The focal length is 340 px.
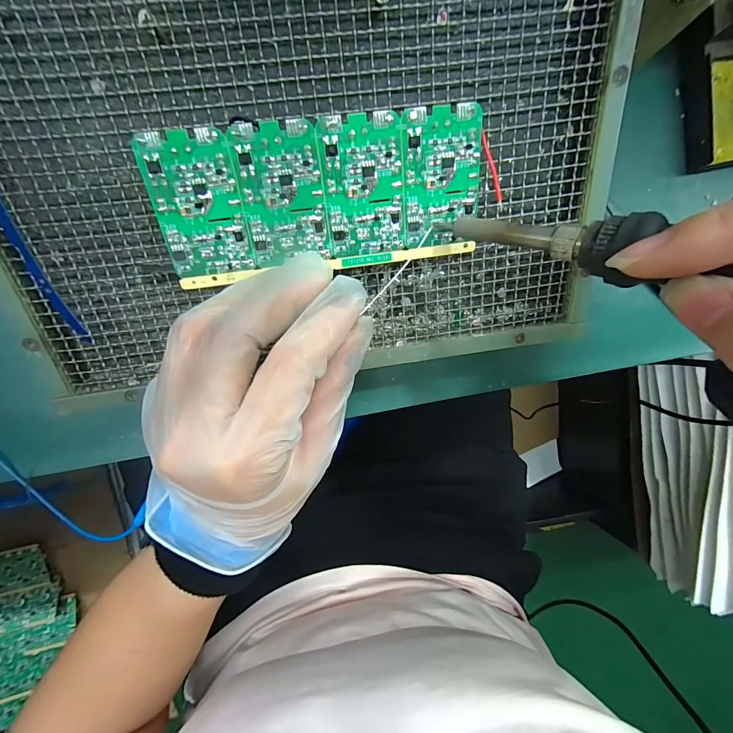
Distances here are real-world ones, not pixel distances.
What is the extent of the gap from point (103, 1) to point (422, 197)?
13.8 cm

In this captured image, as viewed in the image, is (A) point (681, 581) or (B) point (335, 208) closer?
(B) point (335, 208)

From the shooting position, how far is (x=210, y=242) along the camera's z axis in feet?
0.489

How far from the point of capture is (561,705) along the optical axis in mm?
168

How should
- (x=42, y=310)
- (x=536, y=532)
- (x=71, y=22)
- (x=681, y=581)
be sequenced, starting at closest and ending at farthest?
(x=71, y=22) < (x=42, y=310) < (x=681, y=581) < (x=536, y=532)

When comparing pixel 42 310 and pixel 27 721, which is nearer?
pixel 42 310

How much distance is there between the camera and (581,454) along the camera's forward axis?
3.046 ft

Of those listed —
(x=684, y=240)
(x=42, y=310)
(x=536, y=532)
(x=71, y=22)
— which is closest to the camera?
(x=684, y=240)

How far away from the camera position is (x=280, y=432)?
125 millimetres

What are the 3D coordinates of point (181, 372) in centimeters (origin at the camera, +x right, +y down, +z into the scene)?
(-7.0, 0.2, 13.0)

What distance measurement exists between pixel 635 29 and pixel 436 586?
357mm

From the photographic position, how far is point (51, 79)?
0.132 m

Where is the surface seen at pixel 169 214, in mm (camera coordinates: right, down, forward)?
(-81, -62, 141)

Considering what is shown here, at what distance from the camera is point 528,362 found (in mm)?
231

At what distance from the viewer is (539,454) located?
98.4cm

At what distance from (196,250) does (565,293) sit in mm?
196

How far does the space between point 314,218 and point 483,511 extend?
37.8 cm

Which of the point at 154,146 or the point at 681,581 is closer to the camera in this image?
the point at 154,146

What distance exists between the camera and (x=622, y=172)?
0.237m

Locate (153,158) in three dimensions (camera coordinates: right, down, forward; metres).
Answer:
(-0.082, -0.080, 0.132)

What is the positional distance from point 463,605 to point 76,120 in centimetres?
37.0

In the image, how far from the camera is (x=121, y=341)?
0.584 ft

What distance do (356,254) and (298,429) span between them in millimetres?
86
